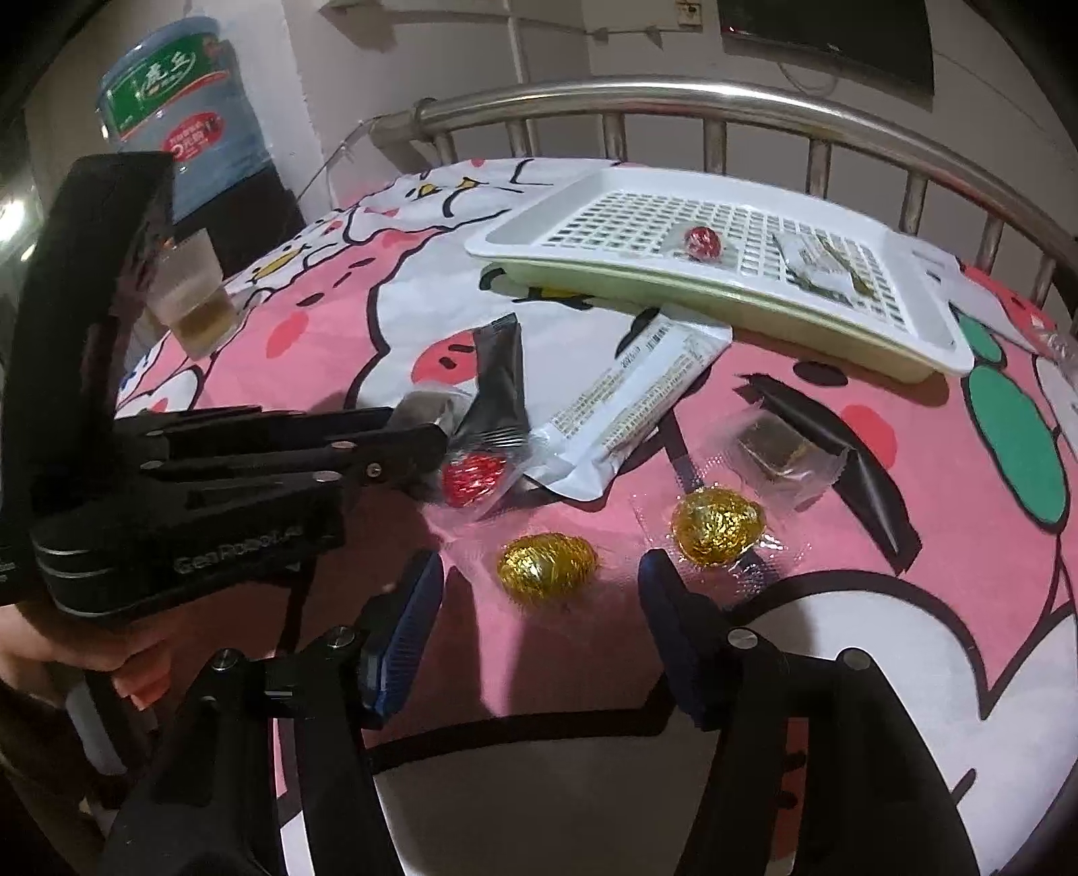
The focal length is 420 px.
> Which direction, left or right, would the gold candy at (716, 524) need to go to end up on the other side of the red candy at (469, 476) as seen by the camera?
left
> Turning the camera which way, right or left, would fail to move the gold candy at (716, 524) toward the centre of the frame?
left
